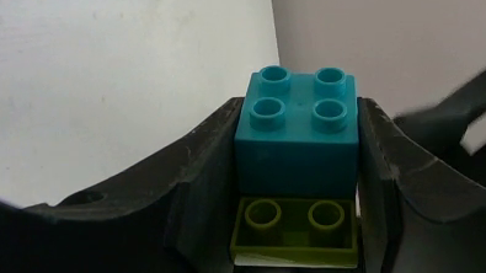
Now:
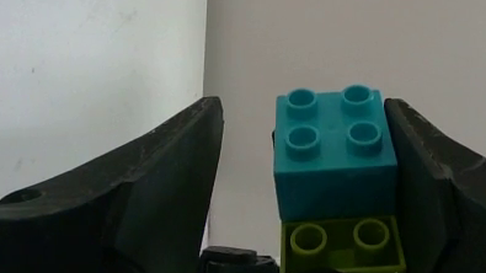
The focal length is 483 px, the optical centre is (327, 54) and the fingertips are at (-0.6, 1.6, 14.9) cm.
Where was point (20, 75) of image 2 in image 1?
[92, 107]
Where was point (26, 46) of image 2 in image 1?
[91, 80]
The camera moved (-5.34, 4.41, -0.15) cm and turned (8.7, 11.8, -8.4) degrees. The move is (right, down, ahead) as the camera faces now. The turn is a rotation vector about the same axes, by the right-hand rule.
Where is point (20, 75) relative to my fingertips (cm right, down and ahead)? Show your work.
In image 1: (92, 107)
Lens distortion: small
Without the rotation = (92, 107) rotated by (-8.7, -11.8, 8.4) degrees = (-68, 147)
Disparity in x = -68 − 20 = -88 px
Pixels from centre = -68 − 327 = -395 px
Depth = (focal length × move right − pixels from centre × move ahead) ÷ disparity = (483 × (-5.34) − (-395) × (-0.15)) ÷ (-88) = (-2579.22 − 59.25) ÷ (-88) = -2638.47 ÷ (-88) = 30.0 cm
Right of the camera ≈ -19.3 cm
Down from the camera ≈ 1.3 cm
Offset = (right, down, depth) − fingertips = (-19.3, 1.3, 30.0) − (-0.6, 1.6, 14.9) = (-18.7, -0.3, 15.1) cm
Would closing now pinch that exact spot? no
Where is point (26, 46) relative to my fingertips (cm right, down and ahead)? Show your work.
In image 1: (91, 80)
Lens distortion: small
Without the rotation = (91, 80) rotated by (-8.7, -11.8, 8.4) degrees = (-61, 115)
Disparity in x = -61 − 26 = -87 px
Pixels from centre = -61 − 327 = -388 px
Depth = (focal length × move right − pixels from centre × move ahead) ÷ disparity = (483 × (-5.34) − (-388) × (-0.15)) ÷ (-87) = (-2579.22 − 58.2) ÷ (-87) = -2637.42 ÷ (-87) = 30.3 cm
Right of the camera ≈ -19.1 cm
Down from the camera ≈ -0.6 cm
Offset = (right, down, depth) − fingertips = (-19.1, -0.6, 30.3) − (-0.6, 1.6, 14.9) = (-18.5, -2.2, 15.4) cm
Would closing now pinch that exact spot? no
